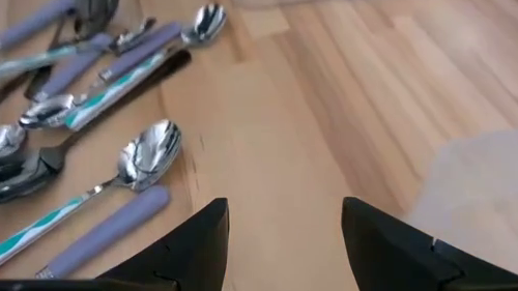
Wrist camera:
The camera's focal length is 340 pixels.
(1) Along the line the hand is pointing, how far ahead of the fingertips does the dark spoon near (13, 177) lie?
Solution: About 115 millimetres, forward only.
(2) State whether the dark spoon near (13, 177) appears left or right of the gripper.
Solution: From what I can see, left.
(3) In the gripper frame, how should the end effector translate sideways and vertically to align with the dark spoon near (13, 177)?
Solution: The gripper should go 182 millimetres left and 43 millimetres down.
